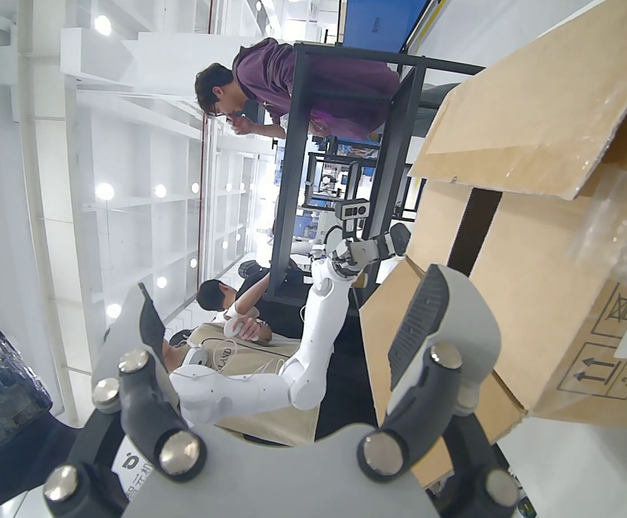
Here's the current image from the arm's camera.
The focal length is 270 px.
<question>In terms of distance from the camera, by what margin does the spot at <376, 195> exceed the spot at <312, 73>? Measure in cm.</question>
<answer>16.0 cm</answer>
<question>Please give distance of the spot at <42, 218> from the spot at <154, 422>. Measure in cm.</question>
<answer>421.0 cm</answer>
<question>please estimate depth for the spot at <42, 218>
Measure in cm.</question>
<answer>283.4 cm</answer>
